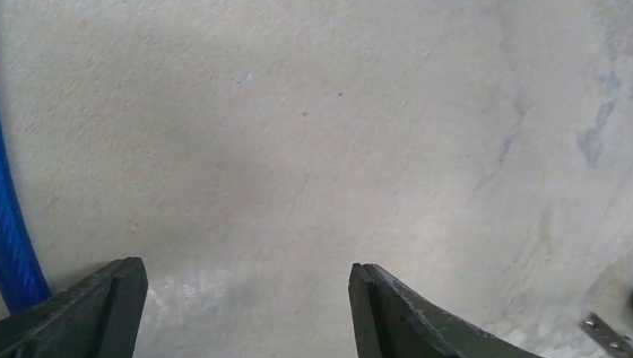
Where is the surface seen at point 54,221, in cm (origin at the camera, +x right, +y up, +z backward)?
(-7.7, -1.3, -13.6)

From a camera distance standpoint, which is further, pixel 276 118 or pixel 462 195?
pixel 462 195

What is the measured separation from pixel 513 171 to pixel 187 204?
0.179 m

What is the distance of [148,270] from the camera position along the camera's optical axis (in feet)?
0.511

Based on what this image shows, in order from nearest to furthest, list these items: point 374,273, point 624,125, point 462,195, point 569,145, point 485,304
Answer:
point 374,273
point 462,195
point 485,304
point 569,145
point 624,125

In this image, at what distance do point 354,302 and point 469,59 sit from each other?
0.451ft

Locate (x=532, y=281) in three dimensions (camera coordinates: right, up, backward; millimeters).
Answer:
(124, -60, -292)

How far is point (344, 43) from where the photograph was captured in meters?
0.188

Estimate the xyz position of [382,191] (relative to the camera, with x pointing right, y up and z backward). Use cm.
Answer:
(2.7, -0.5, -21.1)

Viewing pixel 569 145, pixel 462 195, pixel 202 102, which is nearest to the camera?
pixel 202 102

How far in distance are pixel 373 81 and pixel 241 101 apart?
6.0 centimetres

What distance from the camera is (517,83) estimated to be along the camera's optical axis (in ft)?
0.831

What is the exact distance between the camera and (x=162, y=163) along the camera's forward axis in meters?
0.153

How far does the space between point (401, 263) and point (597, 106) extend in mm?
167

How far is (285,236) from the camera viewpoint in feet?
0.609

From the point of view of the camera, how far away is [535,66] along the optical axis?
0.260 m

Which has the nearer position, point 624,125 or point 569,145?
point 569,145

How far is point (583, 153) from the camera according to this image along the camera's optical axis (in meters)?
0.301

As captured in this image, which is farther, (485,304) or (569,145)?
(569,145)

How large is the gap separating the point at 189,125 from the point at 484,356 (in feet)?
0.369

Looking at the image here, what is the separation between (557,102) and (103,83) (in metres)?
0.238

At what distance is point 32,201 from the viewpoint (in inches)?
5.19

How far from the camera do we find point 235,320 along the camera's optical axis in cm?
17.8
